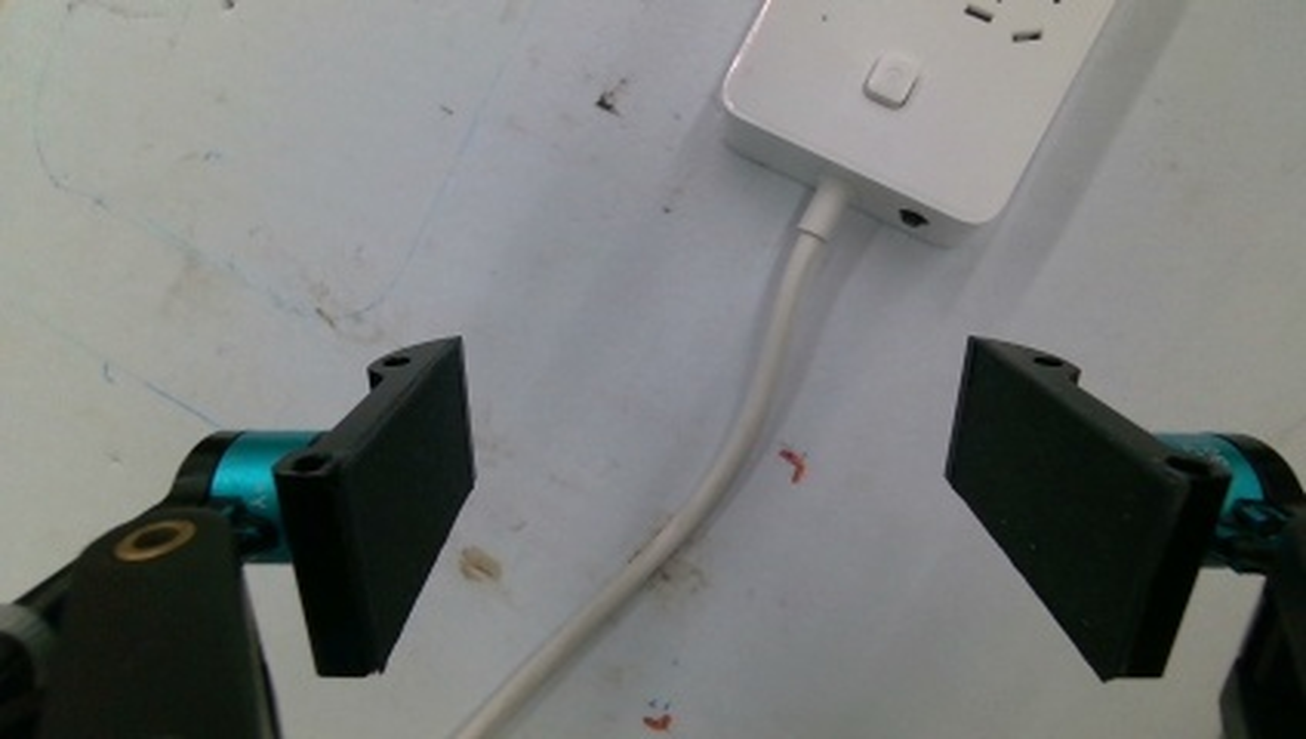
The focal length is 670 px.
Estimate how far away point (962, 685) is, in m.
0.206
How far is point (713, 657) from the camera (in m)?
0.217
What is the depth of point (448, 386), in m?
0.102
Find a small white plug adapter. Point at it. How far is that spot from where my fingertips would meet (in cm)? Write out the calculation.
Where the fingertips would meet: pixel (710, 414), depth ≈ 11.4 cm
Small white plug adapter: pixel (894, 96), depth ≈ 18.4 cm
Ahead = object depth - fingertip depth = 18.4 - 11.4 = 7.0 cm
Right of the fingertips ≈ 5.7 cm
Down from the fingertips ≈ -8.3 cm
Distance = √(ahead² + right² + down²) = √(7.0² + 5.7² + (-8.3)²) = 12.3 cm
